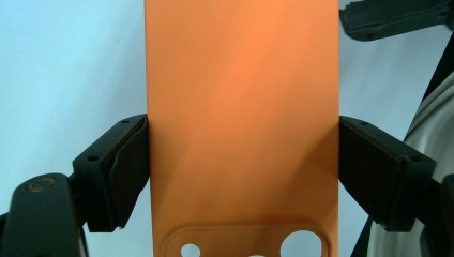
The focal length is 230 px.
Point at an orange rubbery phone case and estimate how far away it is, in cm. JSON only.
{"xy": [243, 54], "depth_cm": 8.2}
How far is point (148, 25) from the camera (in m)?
0.082
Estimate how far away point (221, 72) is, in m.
0.082
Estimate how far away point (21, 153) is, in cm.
18.4
